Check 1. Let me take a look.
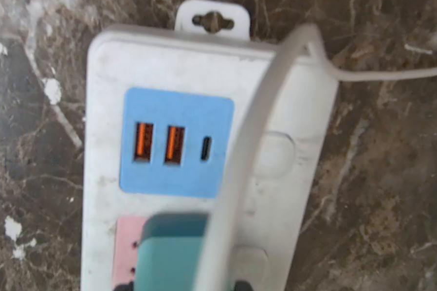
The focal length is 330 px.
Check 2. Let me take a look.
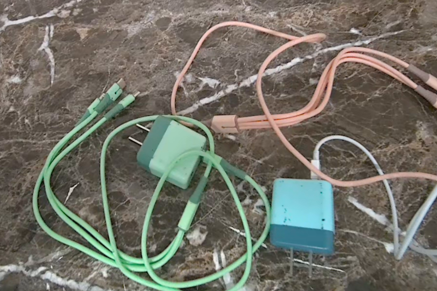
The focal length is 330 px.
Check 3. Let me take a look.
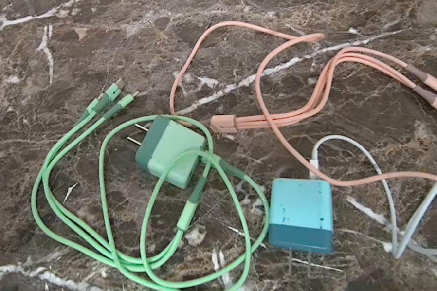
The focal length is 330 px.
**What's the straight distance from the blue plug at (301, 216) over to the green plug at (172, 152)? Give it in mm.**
102

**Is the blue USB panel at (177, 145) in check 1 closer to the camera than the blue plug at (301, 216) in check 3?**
yes

